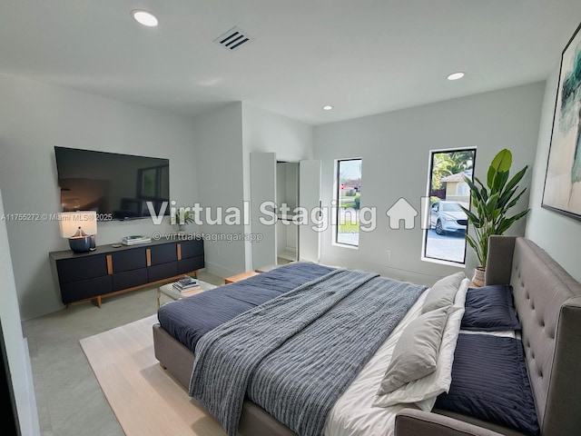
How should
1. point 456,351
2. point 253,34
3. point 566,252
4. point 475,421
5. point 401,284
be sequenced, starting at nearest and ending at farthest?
point 475,421, point 456,351, point 566,252, point 253,34, point 401,284

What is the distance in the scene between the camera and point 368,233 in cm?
441

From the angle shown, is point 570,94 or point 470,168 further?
point 470,168

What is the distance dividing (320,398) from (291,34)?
2.46m

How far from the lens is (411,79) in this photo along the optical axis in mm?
2863

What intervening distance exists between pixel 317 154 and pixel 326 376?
4.24m

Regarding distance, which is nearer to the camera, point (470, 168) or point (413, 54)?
point (413, 54)

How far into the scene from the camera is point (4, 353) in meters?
0.49

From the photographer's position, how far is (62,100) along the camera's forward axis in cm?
311

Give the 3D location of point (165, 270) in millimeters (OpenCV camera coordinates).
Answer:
(-1886, 789, 3848)

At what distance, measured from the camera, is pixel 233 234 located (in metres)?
4.08

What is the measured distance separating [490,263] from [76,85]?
478 centimetres

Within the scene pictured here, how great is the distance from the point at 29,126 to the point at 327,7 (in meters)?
3.47

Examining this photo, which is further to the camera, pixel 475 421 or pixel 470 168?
pixel 470 168

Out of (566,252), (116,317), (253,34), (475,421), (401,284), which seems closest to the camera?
(475,421)

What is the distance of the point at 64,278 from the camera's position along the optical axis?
9.59ft

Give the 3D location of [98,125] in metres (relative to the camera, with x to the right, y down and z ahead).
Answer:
(-2.57, -1.23, 3.41)

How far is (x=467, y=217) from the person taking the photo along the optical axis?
3.28m

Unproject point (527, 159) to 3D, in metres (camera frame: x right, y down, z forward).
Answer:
(2.84, -0.70, 3.04)

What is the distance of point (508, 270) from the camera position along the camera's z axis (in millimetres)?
2072

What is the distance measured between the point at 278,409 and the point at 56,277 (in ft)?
11.3

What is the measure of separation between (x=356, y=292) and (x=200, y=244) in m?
2.94

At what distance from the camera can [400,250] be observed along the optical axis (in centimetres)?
407
